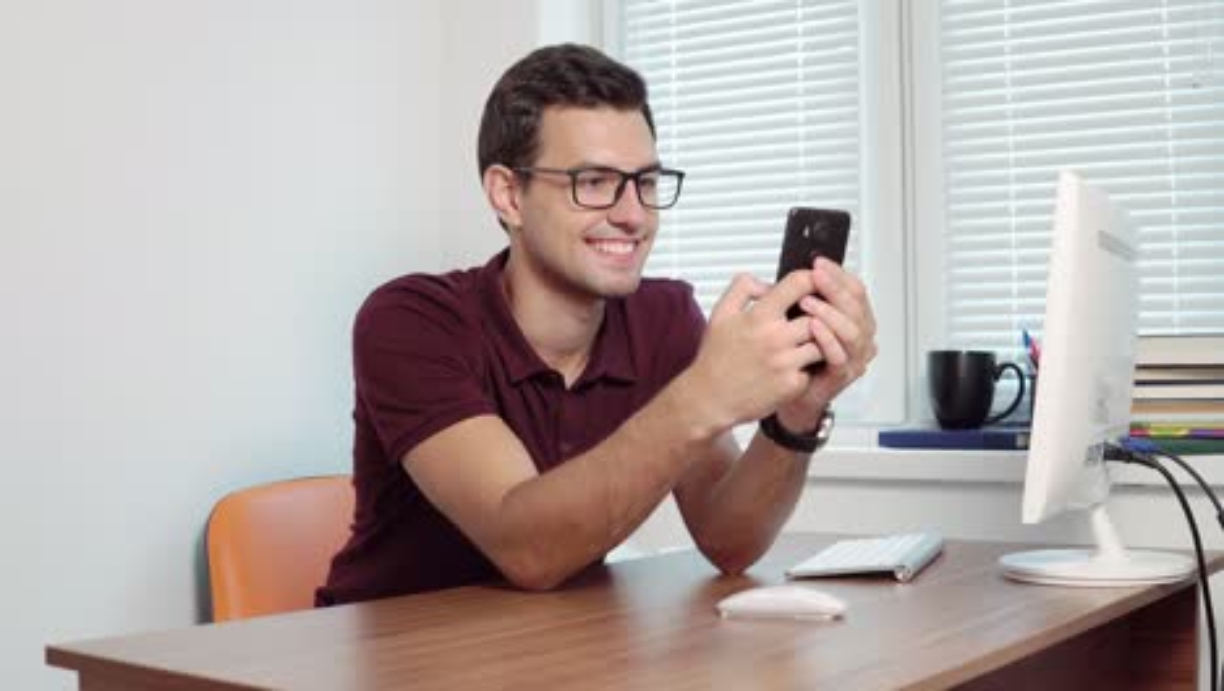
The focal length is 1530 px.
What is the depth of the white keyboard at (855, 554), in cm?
175.1
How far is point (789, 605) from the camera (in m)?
1.375
